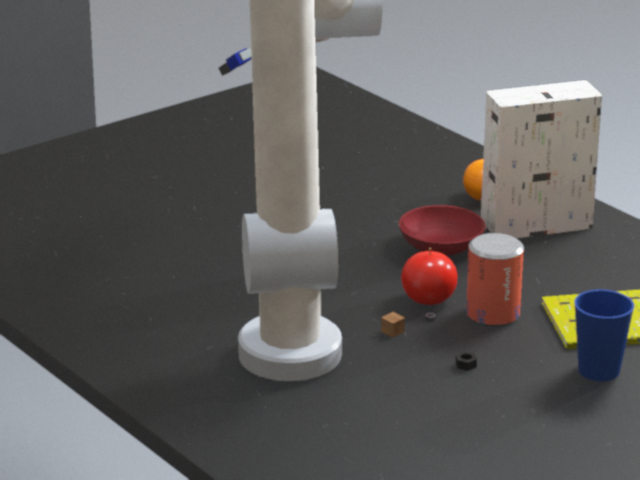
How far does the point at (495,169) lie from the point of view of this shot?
9.4 ft
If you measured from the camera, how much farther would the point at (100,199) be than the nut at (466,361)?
1.5 ft
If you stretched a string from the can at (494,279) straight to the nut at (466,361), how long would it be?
0.5 ft
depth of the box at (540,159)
9.4 ft
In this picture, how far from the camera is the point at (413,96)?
19.0 ft
